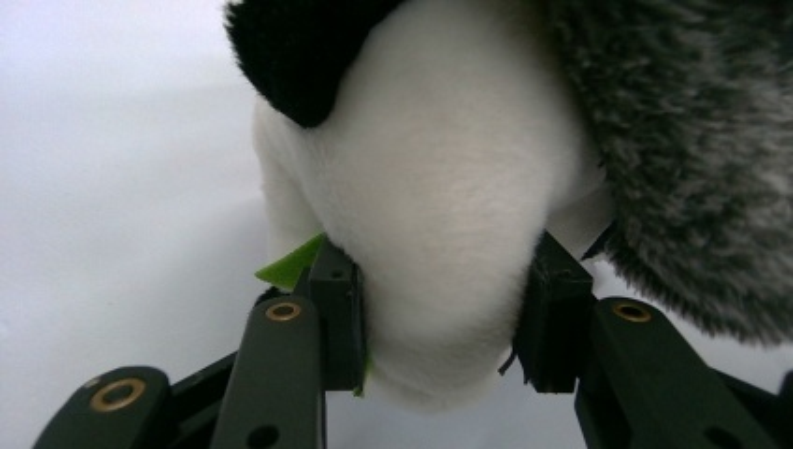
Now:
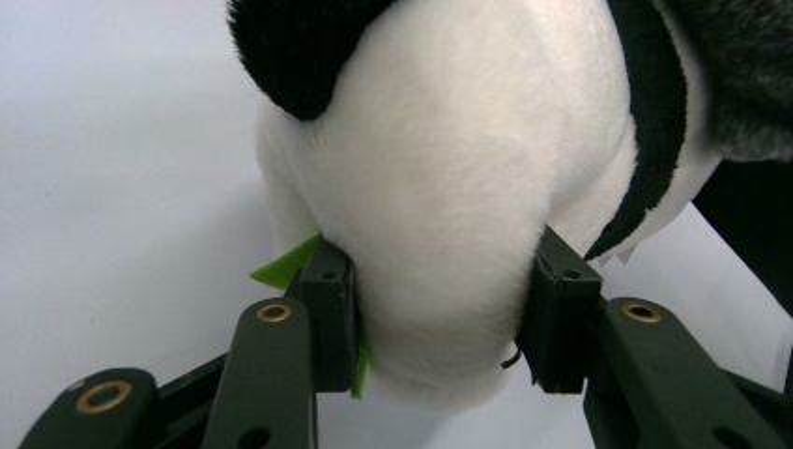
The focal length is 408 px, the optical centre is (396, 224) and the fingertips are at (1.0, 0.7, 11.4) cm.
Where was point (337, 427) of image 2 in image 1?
[343, 428]
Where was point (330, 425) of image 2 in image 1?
[336, 426]
